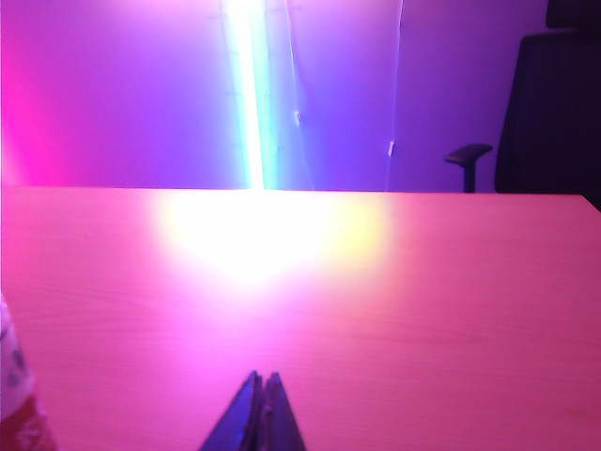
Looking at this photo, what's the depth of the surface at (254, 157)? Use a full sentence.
The surface at (254, 157) sits 203.6 cm from the camera.
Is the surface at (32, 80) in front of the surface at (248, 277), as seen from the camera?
No.
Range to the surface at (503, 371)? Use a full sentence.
Looking through the camera, the surface at (503, 371) is about 33.5 cm away.
